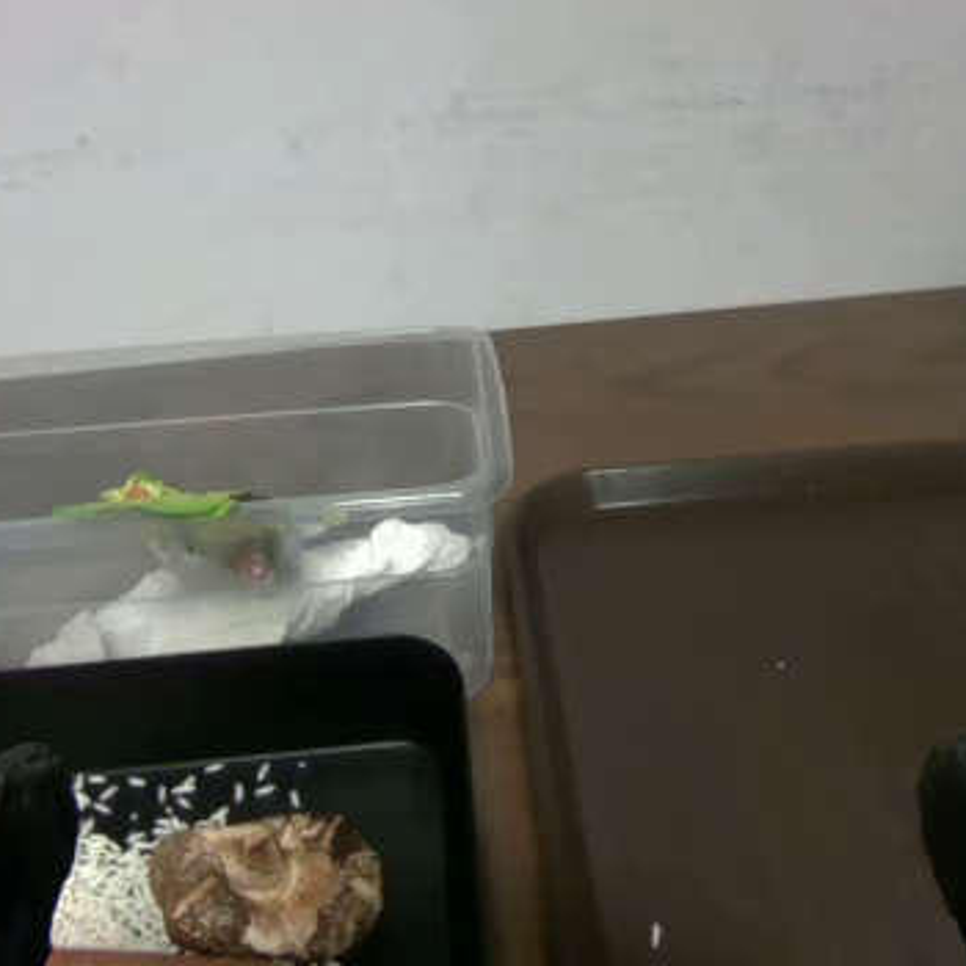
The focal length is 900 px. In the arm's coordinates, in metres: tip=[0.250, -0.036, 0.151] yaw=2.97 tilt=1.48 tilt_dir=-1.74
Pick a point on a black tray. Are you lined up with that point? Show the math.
Black tray: pixel (338, 713)
Going straight down, the gripper lands: below the image
Offset right in the image ≈ -0.059 m
Offset up in the image ≈ 0.154 m
Image right, in the arm's axes = (cos(yaw), sin(yaw)) = (cos(2.97), sin(2.97)) = (-0.985, 0.171)
Image up, in the arm's axes = (-sin(yaw), cos(yaw)) = (-0.171, -0.985)
Move = offset right × image right + offset up × image up = -0.059 × (-0.985, 0.171) + 0.154 × (-0.171, -0.985) = (0.032, -0.162) m
Target = tip + move = (0.250, -0.036) + (0.032, -0.162) = (0.282, -0.198) m
Distance to move = √(0.032² + (-0.162)²) = 0.165 m
Lined up (within 0.02 m)? 0.165 ≥ 0.02, so no
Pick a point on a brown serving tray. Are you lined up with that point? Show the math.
Brown serving tray: pixel (799, 611)
Going straight down, the gripper lands: below the image
Offset right in the image ≈ 0.115 m
Offset up in the image ≈ 0.214 m
Image right, in the arm's axes = (cos(yaw), sin(yaw)) = (cos(2.97), sin(2.97)) = (-0.985, 0.171)
Image up, in the arm's axes = (-sin(yaw), cos(yaw)) = (-0.171, -0.985)
Move = offset right × image right + offset up × image up = 0.115 × (-0.985, 0.171) + 0.214 × (-0.171, -0.985) = (-0.150, -0.191) m
Target = tip + move = (0.250, -0.036) + (-0.150, -0.191) = (0.100, -0.227) m
Distance to move = √((-0.150)² + (-0.191)²) = 0.243 m
Lined up (within 0.02 m)? 0.243 ≥ 0.02, so no
